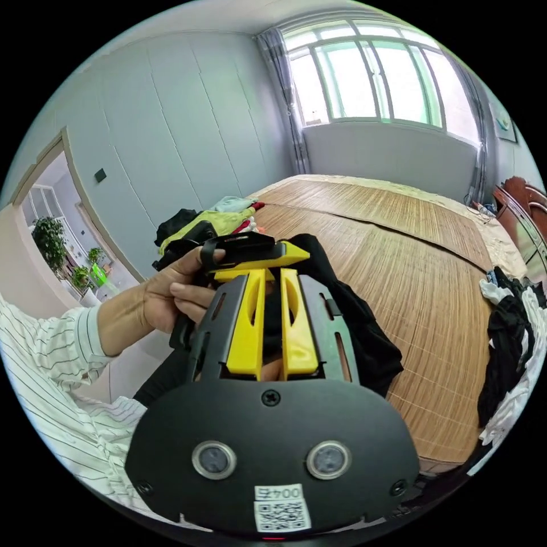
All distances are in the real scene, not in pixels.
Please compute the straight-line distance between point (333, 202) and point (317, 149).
179.3 cm
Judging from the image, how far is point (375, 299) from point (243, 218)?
66.9 cm
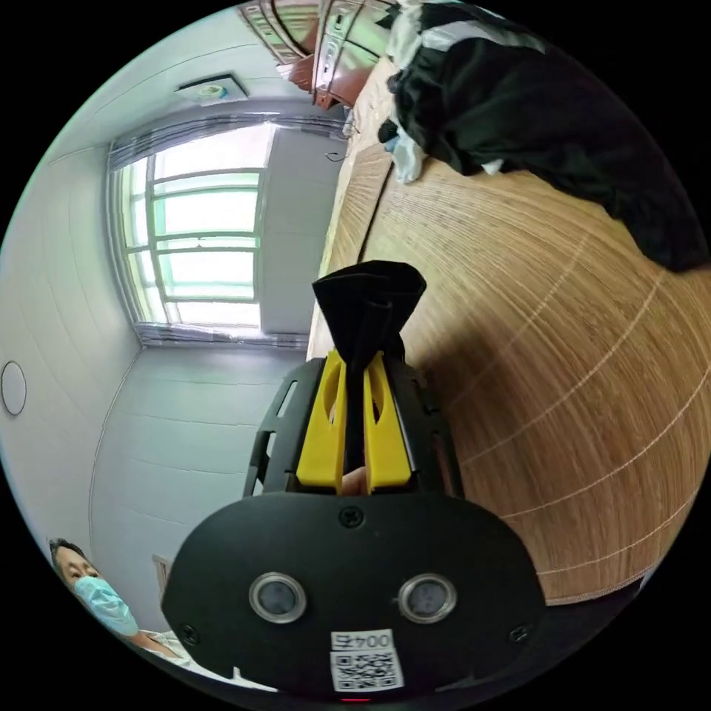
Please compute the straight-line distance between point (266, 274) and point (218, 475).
224.5 cm
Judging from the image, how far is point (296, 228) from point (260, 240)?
39.7 cm
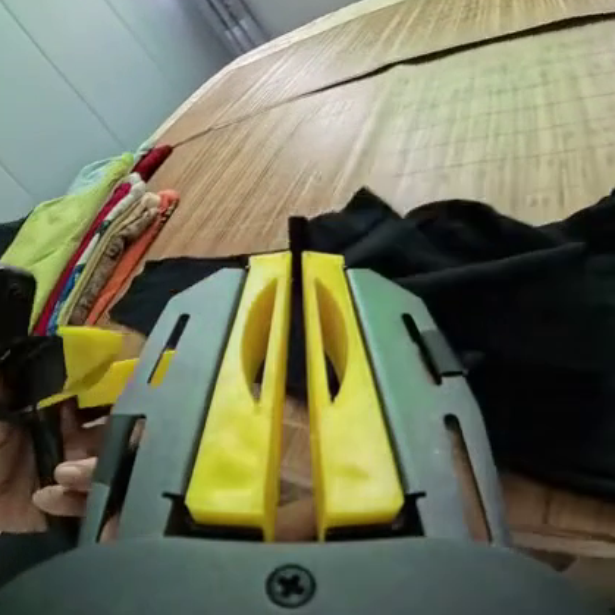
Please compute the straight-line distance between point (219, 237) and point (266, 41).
227.7 cm
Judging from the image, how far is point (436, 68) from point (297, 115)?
33.8 cm
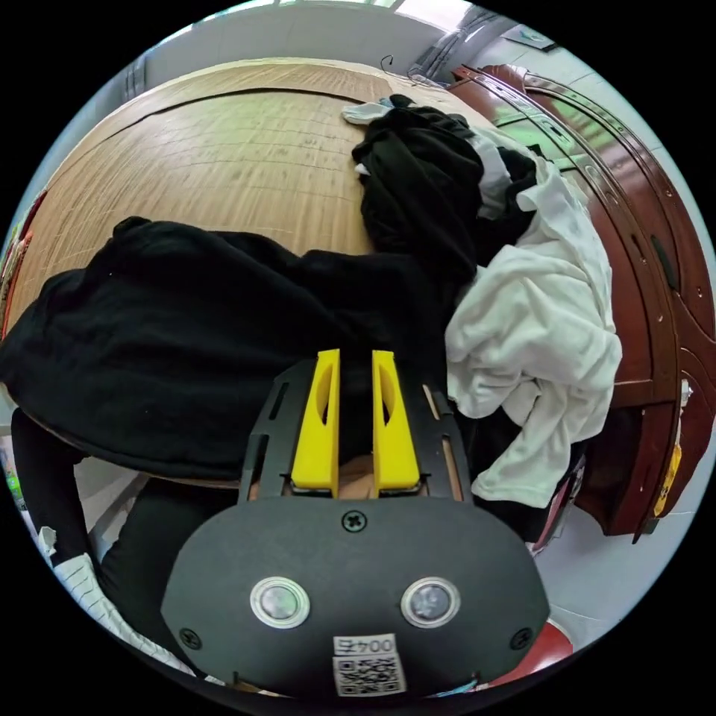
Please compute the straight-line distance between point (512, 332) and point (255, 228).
31.0 cm
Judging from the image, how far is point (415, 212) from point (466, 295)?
10.7 cm
